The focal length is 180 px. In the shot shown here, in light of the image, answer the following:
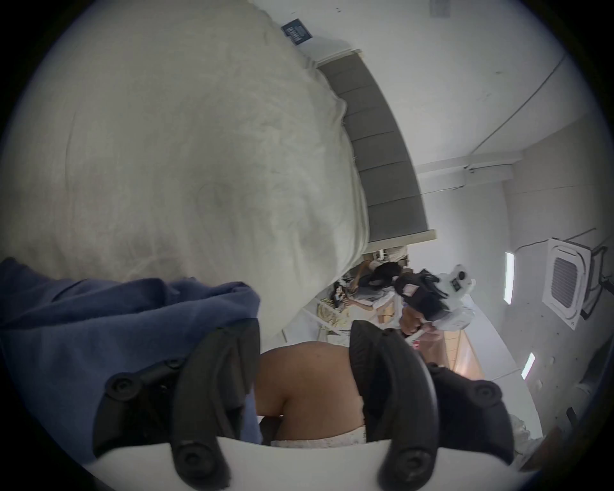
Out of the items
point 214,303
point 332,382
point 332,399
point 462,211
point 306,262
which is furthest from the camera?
point 462,211

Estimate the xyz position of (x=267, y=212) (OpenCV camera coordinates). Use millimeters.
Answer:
(-55, -46, 243)

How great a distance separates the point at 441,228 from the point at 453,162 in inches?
75.04

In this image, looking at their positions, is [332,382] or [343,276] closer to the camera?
[332,382]

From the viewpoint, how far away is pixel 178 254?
0.125m

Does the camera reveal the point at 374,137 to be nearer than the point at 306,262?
No

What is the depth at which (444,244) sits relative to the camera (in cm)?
430.2

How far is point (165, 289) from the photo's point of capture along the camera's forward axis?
111mm

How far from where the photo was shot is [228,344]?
0.237 ft

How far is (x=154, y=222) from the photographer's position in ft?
0.352

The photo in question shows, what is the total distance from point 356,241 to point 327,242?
0.273 meters

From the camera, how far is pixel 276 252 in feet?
0.822

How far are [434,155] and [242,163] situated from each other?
173.50 inches

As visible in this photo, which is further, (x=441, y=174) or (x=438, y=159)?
(x=441, y=174)

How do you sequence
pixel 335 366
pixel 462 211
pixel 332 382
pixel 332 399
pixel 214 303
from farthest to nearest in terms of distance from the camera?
pixel 462 211 > pixel 335 366 > pixel 332 382 > pixel 332 399 > pixel 214 303

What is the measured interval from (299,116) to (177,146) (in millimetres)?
377

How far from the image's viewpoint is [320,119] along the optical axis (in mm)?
523

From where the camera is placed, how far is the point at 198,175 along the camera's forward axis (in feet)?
0.486

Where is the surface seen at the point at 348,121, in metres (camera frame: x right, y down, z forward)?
(0.198, -0.608, 0.735)

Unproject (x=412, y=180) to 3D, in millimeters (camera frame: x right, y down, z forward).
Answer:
(456, -287, 675)

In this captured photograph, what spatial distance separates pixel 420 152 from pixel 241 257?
156.02 inches

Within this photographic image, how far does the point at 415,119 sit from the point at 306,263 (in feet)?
8.093

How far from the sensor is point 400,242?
0.734 meters
